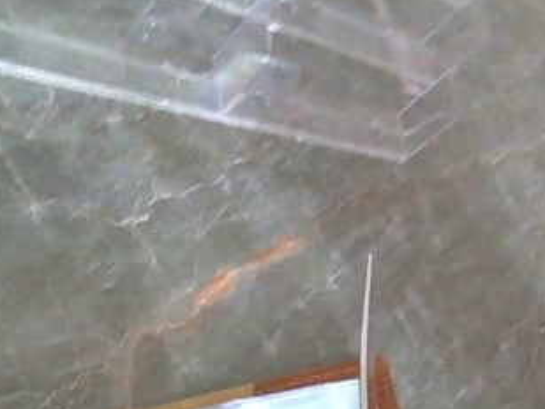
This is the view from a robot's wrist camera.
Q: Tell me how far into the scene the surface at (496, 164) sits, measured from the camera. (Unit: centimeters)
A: 35.8 centimeters
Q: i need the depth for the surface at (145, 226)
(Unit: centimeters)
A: 20.7 centimeters
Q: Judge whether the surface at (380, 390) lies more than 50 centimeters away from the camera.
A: no
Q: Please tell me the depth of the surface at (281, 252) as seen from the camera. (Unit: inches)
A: 9.3 inches
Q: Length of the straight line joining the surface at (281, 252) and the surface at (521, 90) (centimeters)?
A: 24.3 centimeters
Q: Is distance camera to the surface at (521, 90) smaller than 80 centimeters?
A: yes
